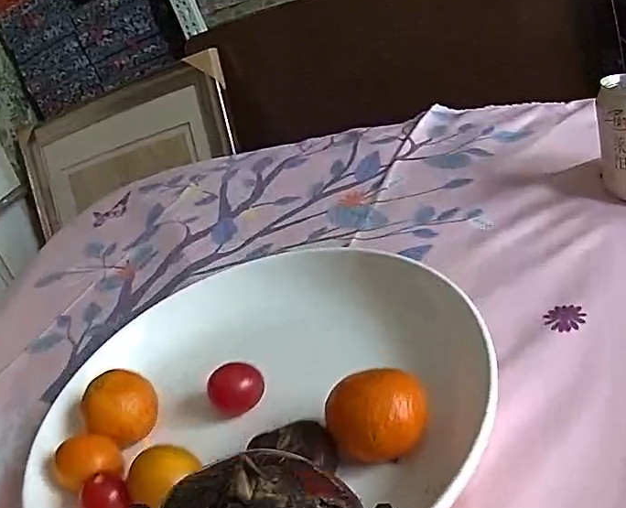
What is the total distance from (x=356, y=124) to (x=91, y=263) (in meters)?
0.801

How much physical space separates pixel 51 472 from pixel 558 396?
276 mm

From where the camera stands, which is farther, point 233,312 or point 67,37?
point 67,37

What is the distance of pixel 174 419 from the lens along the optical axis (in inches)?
12.50

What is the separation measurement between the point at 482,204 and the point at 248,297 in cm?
20.3

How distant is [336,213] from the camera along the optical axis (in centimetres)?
50.3

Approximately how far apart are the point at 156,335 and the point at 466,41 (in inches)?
38.53

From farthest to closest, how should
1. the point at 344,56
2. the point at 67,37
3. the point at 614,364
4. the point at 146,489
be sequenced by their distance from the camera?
the point at 67,37 → the point at 344,56 → the point at 614,364 → the point at 146,489

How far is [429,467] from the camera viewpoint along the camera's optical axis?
0.223m

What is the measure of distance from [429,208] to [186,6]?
1050mm

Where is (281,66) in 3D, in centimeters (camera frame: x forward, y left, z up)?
(124.0, 6.4, 43.2)

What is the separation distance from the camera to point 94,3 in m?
1.348

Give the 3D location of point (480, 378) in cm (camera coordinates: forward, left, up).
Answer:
(24.0, -7.5, -5.3)

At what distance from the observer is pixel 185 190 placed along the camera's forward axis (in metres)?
0.661

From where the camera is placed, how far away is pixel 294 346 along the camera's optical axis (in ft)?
1.112

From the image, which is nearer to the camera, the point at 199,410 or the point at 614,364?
the point at 614,364

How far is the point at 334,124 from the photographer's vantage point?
49.56 inches

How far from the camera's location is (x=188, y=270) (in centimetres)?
48.6

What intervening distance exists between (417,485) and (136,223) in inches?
19.88

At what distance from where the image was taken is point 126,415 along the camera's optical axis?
28.6 cm

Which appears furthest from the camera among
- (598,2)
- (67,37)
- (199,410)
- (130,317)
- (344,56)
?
(67,37)

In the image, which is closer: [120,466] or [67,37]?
[120,466]

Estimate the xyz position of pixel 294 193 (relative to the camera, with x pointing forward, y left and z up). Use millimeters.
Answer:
(569, 18, 61)
